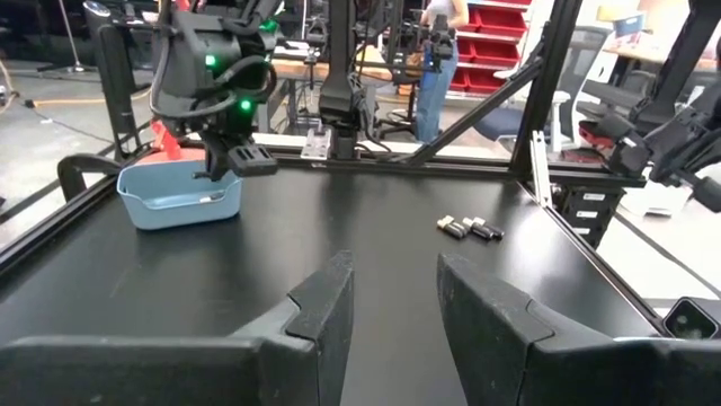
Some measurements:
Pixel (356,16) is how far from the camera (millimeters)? 592
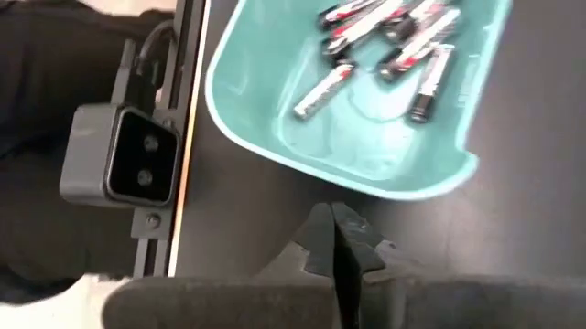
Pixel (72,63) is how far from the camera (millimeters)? 499
